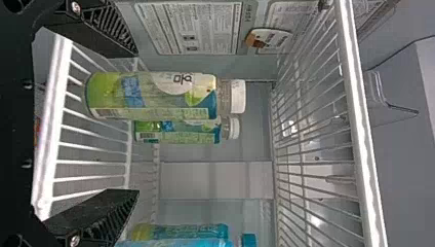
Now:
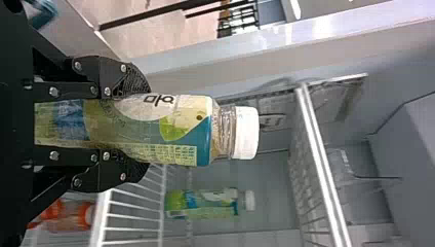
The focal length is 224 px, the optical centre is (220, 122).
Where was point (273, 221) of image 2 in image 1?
[246, 153]
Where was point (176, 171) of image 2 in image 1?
hidden
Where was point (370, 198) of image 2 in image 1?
[342, 137]
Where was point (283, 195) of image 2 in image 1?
[260, 128]
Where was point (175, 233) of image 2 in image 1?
[143, 158]
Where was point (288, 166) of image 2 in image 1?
[269, 99]
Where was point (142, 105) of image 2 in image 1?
moved
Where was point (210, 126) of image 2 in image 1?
moved
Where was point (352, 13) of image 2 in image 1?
out of view
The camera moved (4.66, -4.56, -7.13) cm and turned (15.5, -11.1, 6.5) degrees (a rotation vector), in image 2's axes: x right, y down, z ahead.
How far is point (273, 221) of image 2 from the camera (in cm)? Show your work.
Same point in image 1: (246, 153)
Lens distortion: small
Without the rotation = (246, 153) rotated by (-15.5, 11.1, -6.5) degrees = (303, 216)
Shift in x = 303 - 273 = 30 px
Pixels from centre = 303 - 220 = 83 px
Depth = (focal length × move right - pixels from centre × move ahead) / shift = (224 × 4.66 - 83 × (-7.13)) / 30 = (1043.84 - (-591.79)) / 30 = 1635.63 / 30 = 54.5 cm
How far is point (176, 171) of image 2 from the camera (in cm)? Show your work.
Same point in image 1: hidden, so can't triangulate
Depth ≈ 56.8 cm
